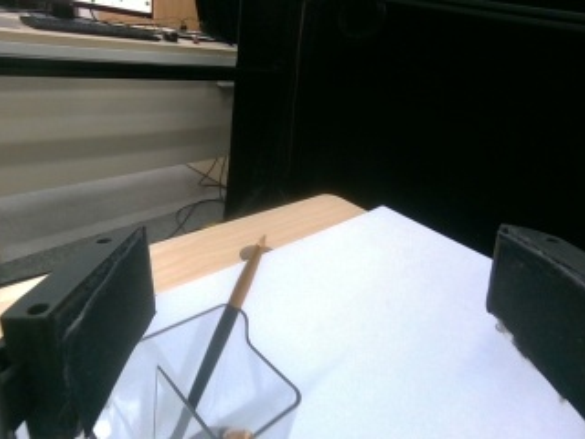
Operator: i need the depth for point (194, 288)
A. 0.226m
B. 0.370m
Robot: B.
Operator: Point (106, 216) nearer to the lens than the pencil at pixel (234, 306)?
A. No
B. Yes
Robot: A.
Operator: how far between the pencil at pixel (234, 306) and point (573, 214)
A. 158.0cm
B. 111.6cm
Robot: B.
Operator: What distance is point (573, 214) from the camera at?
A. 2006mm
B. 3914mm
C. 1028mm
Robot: C.
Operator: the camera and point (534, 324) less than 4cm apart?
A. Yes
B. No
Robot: B.
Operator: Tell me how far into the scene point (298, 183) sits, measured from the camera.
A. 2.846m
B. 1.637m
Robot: B.
